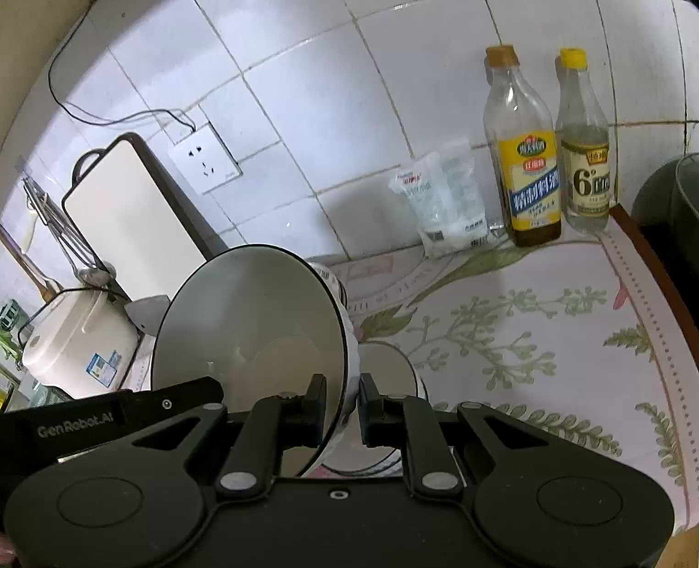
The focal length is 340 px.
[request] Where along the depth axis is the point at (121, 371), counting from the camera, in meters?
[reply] about 0.606 meters
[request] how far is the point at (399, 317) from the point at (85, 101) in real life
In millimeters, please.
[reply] about 592 millimeters
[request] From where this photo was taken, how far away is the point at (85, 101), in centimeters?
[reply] about 36.3 centimeters
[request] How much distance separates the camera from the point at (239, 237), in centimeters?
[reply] about 55.7 centimeters
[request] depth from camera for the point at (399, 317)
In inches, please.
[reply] about 17.1 inches
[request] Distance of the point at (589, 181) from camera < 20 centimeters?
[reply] no
